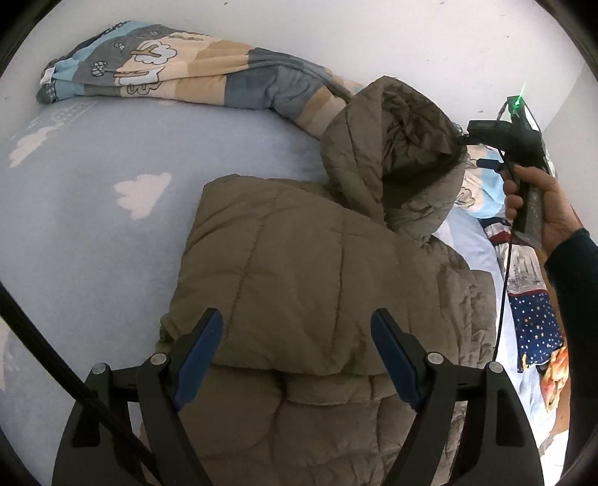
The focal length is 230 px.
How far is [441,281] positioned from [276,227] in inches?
8.12

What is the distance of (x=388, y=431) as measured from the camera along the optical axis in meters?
0.15

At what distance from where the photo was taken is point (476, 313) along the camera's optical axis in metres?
0.24

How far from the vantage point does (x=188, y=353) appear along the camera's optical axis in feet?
0.24

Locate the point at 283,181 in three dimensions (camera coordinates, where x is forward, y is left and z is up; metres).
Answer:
(0.300, 0.019, 0.092)

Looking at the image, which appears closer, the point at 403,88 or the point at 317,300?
the point at 317,300

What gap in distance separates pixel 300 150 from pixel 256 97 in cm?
16.1

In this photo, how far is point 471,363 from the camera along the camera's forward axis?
0.676 feet

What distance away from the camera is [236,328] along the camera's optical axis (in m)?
0.14

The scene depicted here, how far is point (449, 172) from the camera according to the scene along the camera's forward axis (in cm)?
31.8

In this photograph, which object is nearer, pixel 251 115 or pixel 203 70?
pixel 203 70

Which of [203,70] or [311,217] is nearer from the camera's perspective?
[311,217]

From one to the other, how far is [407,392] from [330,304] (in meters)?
0.10

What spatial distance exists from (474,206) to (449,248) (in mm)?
272

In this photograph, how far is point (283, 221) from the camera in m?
0.19

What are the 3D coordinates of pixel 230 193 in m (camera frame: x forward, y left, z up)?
(0.203, 0.062, 0.052)

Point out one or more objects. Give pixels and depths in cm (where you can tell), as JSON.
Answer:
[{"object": "patchwork blanket", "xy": [179, 75], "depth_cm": 32.1}, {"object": "bed", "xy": [93, 224]}, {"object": "puffer jacket", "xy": [299, 269], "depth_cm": 17.0}, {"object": "hood", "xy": [389, 150], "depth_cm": 37.2}, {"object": "white wall", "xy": [336, 41]}, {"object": "star-patterned pillow", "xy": [538, 322]}]

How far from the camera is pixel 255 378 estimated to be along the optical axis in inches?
5.78
